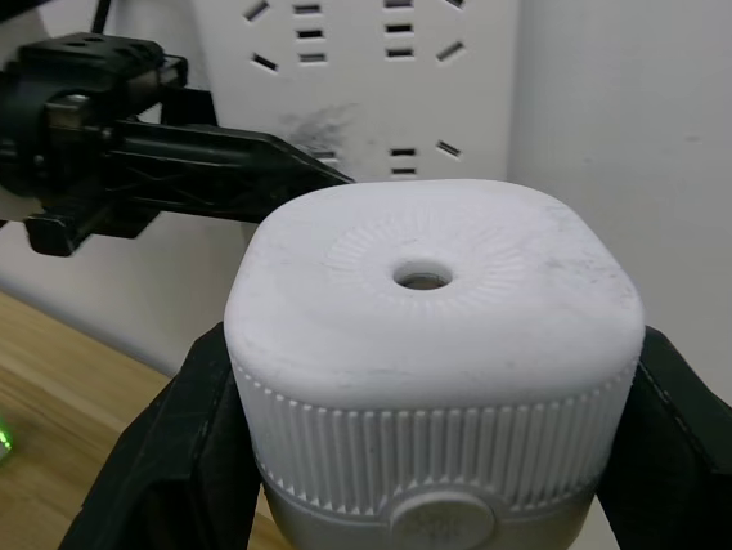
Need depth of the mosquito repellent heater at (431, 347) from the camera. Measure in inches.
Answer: About 2.3 in from the camera.
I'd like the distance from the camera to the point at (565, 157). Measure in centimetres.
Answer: 17.4 cm.
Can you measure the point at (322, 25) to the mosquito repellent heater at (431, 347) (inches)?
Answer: I get 5.1 in.
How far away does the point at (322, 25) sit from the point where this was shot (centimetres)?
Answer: Estimated at 15.5 cm.
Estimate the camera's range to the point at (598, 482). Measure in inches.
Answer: Close to 2.9 in.
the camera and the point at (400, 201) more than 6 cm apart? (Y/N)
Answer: Y
